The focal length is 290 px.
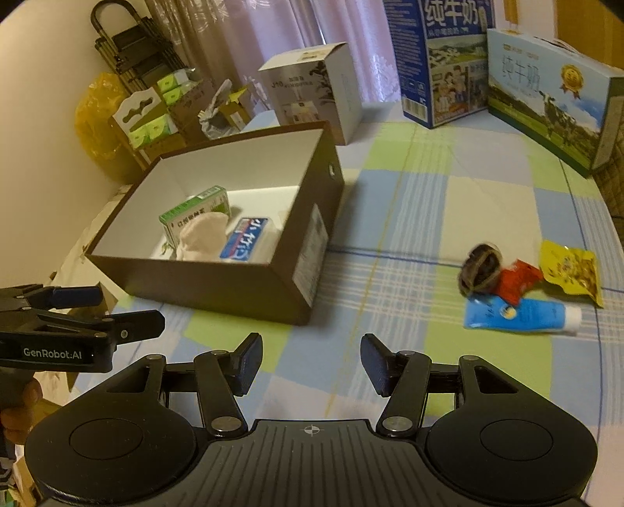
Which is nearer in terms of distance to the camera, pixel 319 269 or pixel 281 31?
pixel 319 269

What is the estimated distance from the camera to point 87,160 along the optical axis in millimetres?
1201

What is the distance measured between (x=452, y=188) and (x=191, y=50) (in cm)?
186.5

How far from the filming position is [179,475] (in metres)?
0.04

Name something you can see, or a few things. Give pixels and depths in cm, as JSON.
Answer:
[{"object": "green carton", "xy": [195, 213], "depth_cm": 40.3}, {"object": "brown box", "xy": [218, 287], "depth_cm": 28.4}, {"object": "blue tin", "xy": [246, 239], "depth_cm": 37.7}, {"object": "blue tube", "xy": [523, 314], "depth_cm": 24.0}, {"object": "red packet", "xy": [519, 279], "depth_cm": 24.7}, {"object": "white box", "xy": [312, 90], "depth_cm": 42.7}]

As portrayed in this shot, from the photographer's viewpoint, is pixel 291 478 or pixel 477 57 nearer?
pixel 291 478

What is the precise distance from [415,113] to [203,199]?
42.5 cm

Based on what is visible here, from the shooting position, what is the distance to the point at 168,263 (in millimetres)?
270

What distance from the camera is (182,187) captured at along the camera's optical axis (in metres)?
0.52

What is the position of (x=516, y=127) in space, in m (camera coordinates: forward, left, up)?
(0.423, -0.405, 0.281)

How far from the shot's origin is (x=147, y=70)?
1.26m

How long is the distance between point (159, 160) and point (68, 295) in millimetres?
359

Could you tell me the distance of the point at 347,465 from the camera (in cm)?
4.5

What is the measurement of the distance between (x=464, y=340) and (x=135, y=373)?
279 millimetres

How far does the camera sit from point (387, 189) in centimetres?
41.0

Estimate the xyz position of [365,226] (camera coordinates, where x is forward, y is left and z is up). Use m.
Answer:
(0.380, -0.071, 0.057)

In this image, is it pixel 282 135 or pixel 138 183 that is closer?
pixel 282 135

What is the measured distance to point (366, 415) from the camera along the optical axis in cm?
24.1
